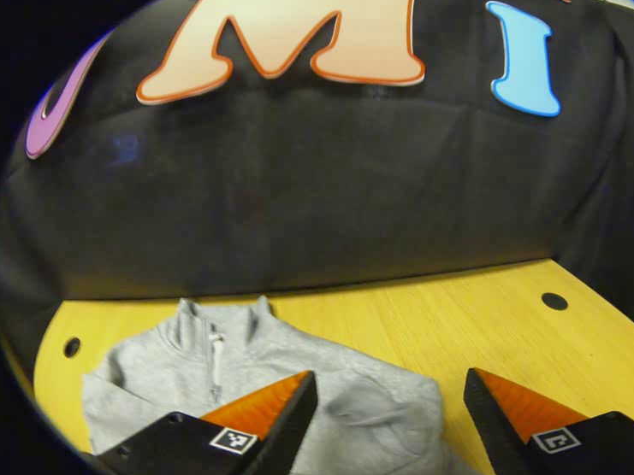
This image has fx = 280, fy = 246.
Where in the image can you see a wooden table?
(445,326)
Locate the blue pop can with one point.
No blue pop can in view, so I can't say.
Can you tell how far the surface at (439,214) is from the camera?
About 37.0 cm.
